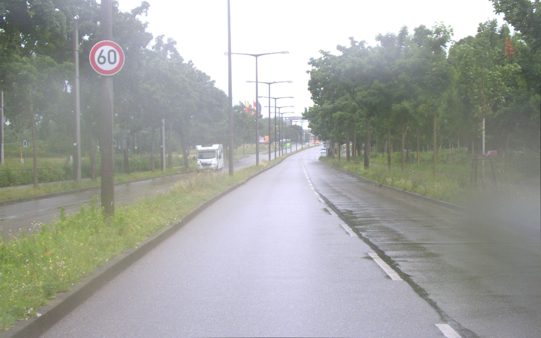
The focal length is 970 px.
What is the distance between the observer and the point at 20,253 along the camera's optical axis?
11.3 meters

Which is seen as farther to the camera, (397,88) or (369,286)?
(397,88)

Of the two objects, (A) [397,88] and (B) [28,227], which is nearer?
(B) [28,227]

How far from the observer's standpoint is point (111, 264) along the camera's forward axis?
37.3 ft

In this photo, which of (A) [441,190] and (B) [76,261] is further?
(A) [441,190]

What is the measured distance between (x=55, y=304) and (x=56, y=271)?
6.13 feet

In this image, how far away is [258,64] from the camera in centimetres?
1672

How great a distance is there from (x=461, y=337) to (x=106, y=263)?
15.4 ft

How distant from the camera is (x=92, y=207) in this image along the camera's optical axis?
16.2 m

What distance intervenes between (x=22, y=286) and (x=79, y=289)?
707mm

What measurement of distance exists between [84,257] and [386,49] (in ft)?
153

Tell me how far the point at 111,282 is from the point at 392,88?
135 ft

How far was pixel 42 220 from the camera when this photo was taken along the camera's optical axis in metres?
14.0

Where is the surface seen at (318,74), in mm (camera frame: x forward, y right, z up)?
(67994, 3508, 6377)

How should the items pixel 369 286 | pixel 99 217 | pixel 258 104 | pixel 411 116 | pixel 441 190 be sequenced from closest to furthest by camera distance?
pixel 369 286
pixel 99 217
pixel 258 104
pixel 441 190
pixel 411 116

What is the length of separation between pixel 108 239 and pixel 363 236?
574cm

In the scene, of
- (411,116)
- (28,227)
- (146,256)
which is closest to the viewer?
(146,256)

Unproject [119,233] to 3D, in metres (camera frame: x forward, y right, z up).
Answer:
(14.49, -2.24, -1.01)

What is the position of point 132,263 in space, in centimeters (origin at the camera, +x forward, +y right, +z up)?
(1200, -169, -121)

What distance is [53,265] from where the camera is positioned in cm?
1095

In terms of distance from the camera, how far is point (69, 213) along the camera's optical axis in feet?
51.2

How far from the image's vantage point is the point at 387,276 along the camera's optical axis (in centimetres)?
1163

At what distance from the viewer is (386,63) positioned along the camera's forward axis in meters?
51.1
